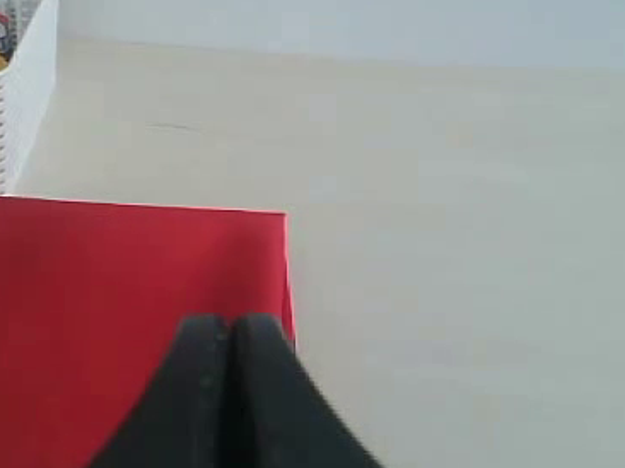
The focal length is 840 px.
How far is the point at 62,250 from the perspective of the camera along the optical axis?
42.5 cm

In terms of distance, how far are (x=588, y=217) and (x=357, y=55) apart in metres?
0.247

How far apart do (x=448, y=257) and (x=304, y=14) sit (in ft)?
0.916

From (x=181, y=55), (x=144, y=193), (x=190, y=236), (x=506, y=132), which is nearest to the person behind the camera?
(x=190, y=236)

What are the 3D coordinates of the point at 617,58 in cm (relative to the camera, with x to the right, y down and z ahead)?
(24.5, -14.3, 70.3)

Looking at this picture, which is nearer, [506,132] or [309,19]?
[506,132]

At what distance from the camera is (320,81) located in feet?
2.142

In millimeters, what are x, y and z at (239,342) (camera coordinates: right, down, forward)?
(-9, 13, 107)

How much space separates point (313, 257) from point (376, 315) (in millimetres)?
53

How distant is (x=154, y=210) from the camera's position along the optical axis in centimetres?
46.0

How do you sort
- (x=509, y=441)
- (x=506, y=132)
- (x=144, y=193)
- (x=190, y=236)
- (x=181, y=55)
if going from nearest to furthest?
(x=509, y=441), (x=190, y=236), (x=144, y=193), (x=506, y=132), (x=181, y=55)

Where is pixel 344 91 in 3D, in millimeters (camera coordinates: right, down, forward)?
(25, -109, 643)

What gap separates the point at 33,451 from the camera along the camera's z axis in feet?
1.088

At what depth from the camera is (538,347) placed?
43.1 cm

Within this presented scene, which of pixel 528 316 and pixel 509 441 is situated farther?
pixel 528 316

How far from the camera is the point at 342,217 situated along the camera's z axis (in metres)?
0.502

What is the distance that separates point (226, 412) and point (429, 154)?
19.28 inches

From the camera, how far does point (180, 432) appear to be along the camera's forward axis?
0.086m

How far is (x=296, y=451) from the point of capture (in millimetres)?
84

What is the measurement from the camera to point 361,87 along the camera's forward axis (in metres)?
0.648

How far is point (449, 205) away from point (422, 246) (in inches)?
2.01

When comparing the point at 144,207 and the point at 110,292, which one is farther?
the point at 144,207

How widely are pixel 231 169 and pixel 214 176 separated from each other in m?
0.014
